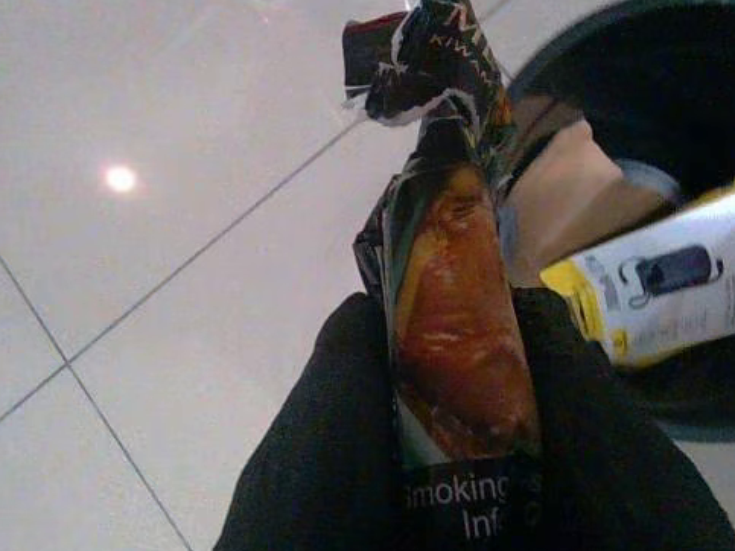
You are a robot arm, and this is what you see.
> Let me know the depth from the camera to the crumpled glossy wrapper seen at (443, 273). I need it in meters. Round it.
Estimated at 0.07 m.
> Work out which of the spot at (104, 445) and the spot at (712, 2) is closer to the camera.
The spot at (712, 2) is in front.
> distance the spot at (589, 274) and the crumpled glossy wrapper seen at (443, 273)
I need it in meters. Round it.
Looks like 0.45 m.
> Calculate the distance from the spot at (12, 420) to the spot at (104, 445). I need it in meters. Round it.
About 0.11 m, straight-line.
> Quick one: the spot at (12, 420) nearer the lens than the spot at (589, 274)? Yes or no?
no
